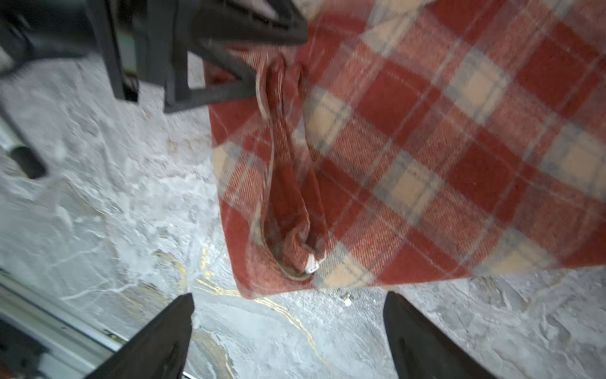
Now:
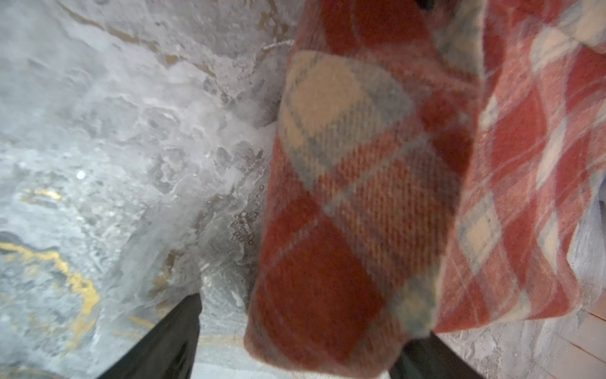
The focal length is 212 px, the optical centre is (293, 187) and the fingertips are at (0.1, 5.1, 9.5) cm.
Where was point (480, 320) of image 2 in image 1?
[443, 266]
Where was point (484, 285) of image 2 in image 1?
[432, 231]
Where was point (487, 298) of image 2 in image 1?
[441, 243]
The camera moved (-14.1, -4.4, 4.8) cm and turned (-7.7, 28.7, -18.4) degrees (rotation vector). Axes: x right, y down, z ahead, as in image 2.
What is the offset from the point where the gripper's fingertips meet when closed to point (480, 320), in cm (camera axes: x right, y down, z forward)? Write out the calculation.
Match in image 1: (443, 266)
Lens distortion: small
With the camera's turn undone = (443, 266) rotated by (7.7, -28.7, 18.4) degrees = (295, 245)
Shift in x = 295 − 480 = -185 px
Pixels from centre = 295 − 293 = 2 px
Depth = (focal length × move right − pixels from centre × move ahead) ÷ shift = (212 × (-14.1) − 2 × 4.8) ÷ (-185) = (-2989.2 − 9.6) ÷ (-185) = -2998.8 ÷ (-185) = 16.2 cm
Right of the camera ≈ 14.3 cm
Down from the camera ≈ 9.5 cm
From the fingertips = (right, down, depth) − fingertips = (14.3, 9.5, 16.2) − (0.1, 5.1, 9.5) = (14.2, 4.4, 6.7) cm
If I closed now, would that point be between the fingertips? no
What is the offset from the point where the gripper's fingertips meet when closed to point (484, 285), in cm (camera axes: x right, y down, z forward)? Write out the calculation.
Match in image 1: (432, 231)
Lens distortion: small
With the camera's turn undone = (432, 231) rotated by (7.7, -28.7, 18.4) degrees = (297, 217)
Shift in x = 297 − 484 = -187 px
Pixels from centre = 297 − 293 = 4 px
Depth = (focal length × move right − pixels from centre × move ahead) ÷ shift = (212 × (-14.1) − 4 × 4.8) ÷ (-187) = (-2989.2 − 19.2) ÷ (-187) = -3008.4 ÷ (-187) = 16.1 cm
Right of the camera ≈ 14.6 cm
Down from the camera ≈ 6.9 cm
From the fingertips = (right, down, depth) − fingertips = (14.6, 6.9, 16.1) − (0.1, 5.1, 9.5) = (14.5, 1.8, 6.6) cm
If I closed now, would that point be between the fingertips? no
